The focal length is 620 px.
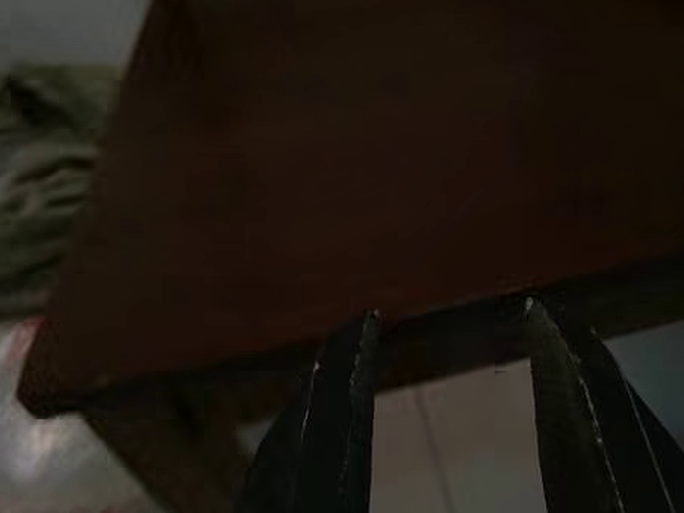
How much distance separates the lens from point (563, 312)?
9.6 centimetres

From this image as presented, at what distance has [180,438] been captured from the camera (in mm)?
301

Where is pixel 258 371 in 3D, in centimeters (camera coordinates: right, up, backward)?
(-3.4, -4.7, -25.7)

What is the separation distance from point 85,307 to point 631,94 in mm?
313

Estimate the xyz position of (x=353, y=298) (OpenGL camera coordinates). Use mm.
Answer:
(5, -18, -259)

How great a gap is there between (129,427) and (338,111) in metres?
0.222

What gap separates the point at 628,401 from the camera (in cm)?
7.7

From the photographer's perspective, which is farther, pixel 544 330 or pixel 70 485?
pixel 70 485

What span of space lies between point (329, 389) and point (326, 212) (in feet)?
0.756

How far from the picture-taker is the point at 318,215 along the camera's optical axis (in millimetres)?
309

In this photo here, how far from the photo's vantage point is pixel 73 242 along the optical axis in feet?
1.093

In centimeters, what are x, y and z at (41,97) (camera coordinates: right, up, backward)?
(-52.5, 28.0, -113.6)

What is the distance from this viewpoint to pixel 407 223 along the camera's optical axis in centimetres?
29.1

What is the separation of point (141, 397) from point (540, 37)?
1.156 ft

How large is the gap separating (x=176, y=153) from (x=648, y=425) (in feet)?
1.167

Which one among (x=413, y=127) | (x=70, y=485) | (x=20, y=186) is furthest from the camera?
(x=20, y=186)

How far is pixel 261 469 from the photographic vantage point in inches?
2.95

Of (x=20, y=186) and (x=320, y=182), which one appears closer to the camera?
(x=320, y=182)

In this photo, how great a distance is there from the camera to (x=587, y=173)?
296mm

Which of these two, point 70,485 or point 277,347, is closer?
point 277,347

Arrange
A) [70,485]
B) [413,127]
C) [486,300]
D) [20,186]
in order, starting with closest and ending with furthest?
1. [486,300]
2. [413,127]
3. [70,485]
4. [20,186]

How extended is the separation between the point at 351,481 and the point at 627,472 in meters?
0.032

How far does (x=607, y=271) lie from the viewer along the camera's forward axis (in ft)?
0.811
